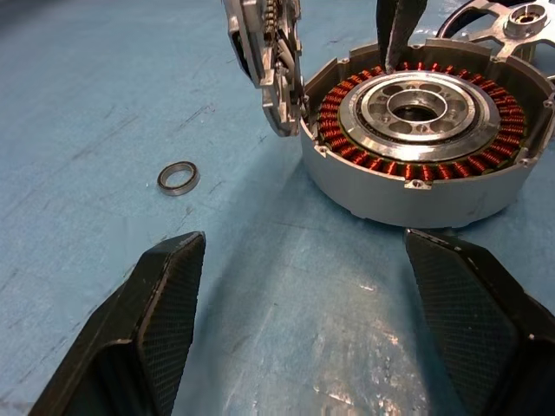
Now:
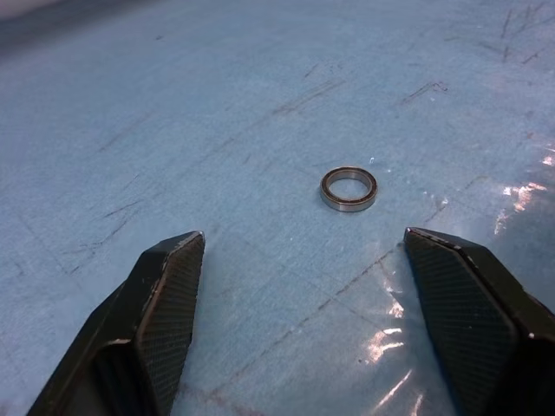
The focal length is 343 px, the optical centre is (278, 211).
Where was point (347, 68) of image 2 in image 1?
[140, 104]
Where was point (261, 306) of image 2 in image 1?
[46, 328]
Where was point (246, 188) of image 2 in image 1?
[44, 232]
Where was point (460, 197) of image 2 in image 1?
[205, 201]
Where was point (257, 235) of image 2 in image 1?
[49, 271]
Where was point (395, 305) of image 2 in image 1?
hidden
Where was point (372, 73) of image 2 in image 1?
[160, 105]
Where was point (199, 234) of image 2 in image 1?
on the gripper
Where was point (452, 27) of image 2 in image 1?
[230, 50]
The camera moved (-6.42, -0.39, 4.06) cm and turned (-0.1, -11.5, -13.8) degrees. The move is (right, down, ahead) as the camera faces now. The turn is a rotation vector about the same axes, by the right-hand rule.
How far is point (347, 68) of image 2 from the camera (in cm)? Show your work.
Match in image 1: (140, 104)
Lens distortion: small
Without the rotation = (140, 104) rotated by (0.1, 11.5, 13.8) degrees = (242, 88)
Disparity in x = 242 - 347 = -105 px
Pixels from centre = 242 - 278 = -36 px
Depth = (focal length · move right - pixels from centre · move ahead) / disparity = (343 · (-6.42) - (-36) · 4.06) / (-105) = (-2202.06 - (-146.16)) / (-105) = -2055.9 / (-105) = 19.6 cm
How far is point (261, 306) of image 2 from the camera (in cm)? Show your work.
Match in image 1: (46, 328)
Lens distortion: small
Without the rotation = (46, 328) rotated by (0.1, 11.5, 13.8) degrees = (117, 270)
Disparity in x = 117 - 261 = -144 px
Pixels from centre = 117 - 278 = -161 px
Depth = (focal length · move right - pixels from centre · move ahead) / disparity = (343 · (-6.42) - (-161) · 4.06) / (-144) = (-2202.06 - (-653.66)) / (-144) = -1548.4 / (-144) = 10.8 cm
